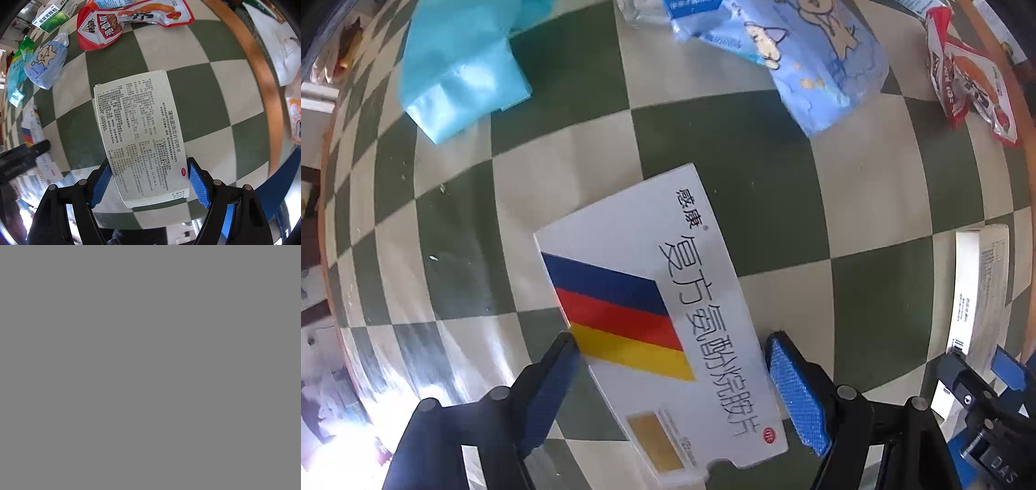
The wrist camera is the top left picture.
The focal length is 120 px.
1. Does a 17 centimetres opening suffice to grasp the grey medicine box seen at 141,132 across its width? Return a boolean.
true
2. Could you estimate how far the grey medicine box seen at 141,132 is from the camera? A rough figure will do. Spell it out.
eleven centimetres
